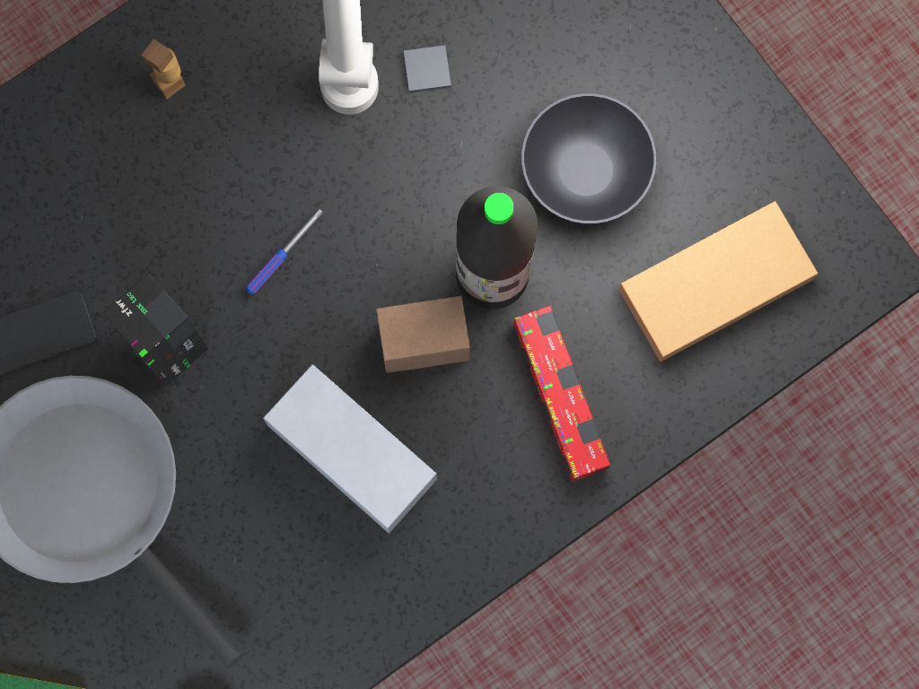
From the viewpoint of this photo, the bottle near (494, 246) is 2.13 m away.
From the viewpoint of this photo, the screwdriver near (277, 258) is 2.38 m away.
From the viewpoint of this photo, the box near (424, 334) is 2.29 m away.
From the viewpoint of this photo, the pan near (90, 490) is 2.33 m away.
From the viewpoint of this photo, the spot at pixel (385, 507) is 2.27 m away.
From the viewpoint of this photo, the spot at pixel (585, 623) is 3.01 m away.
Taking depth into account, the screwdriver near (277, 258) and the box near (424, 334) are 0.22 m apart.
